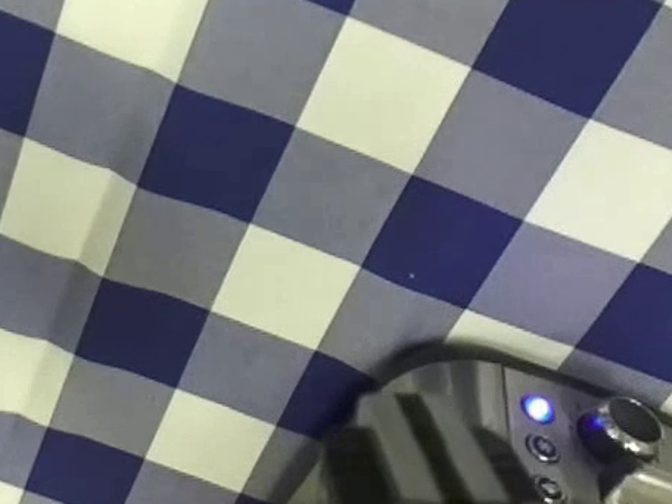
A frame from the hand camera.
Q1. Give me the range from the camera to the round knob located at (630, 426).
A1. About 0.391 m.

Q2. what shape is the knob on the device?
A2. round, like a short cylinder

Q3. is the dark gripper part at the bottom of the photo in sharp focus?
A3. no, it looks blurry compared with the checked cloth.

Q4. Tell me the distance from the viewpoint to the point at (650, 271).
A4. About 0.418 m.

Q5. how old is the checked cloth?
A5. can't tell from the photo

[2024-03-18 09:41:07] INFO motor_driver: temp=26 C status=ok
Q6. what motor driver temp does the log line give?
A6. 26 c

